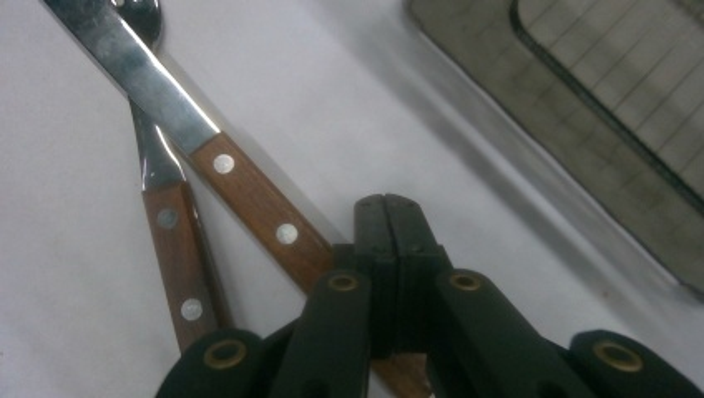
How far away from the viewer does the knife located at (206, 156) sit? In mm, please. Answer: Estimated at 106mm.
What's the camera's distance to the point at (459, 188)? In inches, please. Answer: The depth is 4.7in.
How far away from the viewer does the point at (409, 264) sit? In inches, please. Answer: The point at (409, 264) sits about 2.9in away.
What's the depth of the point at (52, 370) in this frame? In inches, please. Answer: 4.2in or so.
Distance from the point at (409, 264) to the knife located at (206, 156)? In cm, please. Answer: It comes to 6.8cm.
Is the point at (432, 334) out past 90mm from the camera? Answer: No.
